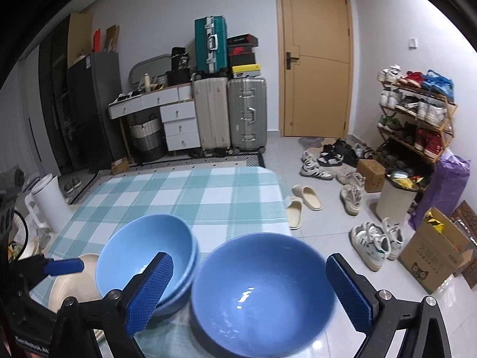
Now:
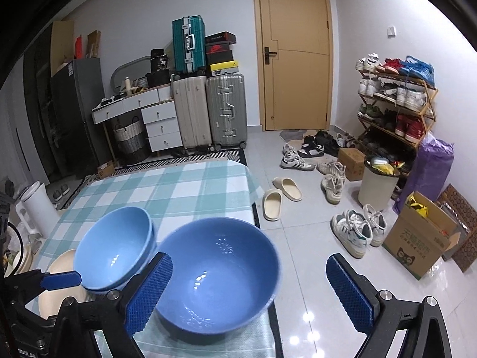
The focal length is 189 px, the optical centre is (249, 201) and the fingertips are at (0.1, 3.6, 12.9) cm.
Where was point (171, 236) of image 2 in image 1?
[217, 251]
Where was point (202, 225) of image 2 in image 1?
[247, 240]
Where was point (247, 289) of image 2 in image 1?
[293, 308]
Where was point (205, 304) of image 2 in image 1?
[248, 322]
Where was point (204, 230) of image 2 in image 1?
[250, 245]
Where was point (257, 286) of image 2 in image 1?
[303, 305]
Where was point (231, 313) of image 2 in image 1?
[276, 335]
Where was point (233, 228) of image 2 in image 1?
[277, 243]
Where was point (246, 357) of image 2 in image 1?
out of view
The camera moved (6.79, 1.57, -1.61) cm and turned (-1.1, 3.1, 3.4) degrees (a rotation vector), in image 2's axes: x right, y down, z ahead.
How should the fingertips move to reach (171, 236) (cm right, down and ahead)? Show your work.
Match in image 1: (217, 251)
Lens distortion: too large to triangulate
Estimated depth ≈ 28.2 cm
Right of the camera ≈ -12.7 cm
Down from the camera ≈ 5.7 cm
Offset = (right, down, depth) - fingertips = (-12.7, 5.7, 28.2) - (0.1, 3.6, 12.9) = (-12.8, 2.1, 15.3) cm
Between the fingers? no
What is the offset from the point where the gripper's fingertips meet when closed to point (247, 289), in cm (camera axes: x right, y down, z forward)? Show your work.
Match in image 1: (293, 308)
Lens distortion: too large to triangulate
Estimated depth ≈ 27.1 cm
Right of the camera ≈ -0.4 cm
Down from the camera ≈ 13.7 cm
Offset = (right, down, depth) - fingertips = (-0.4, 13.7, 27.1) - (0.1, 3.6, 12.9) = (-0.5, 10.1, 14.2) cm
Between the fingers? no
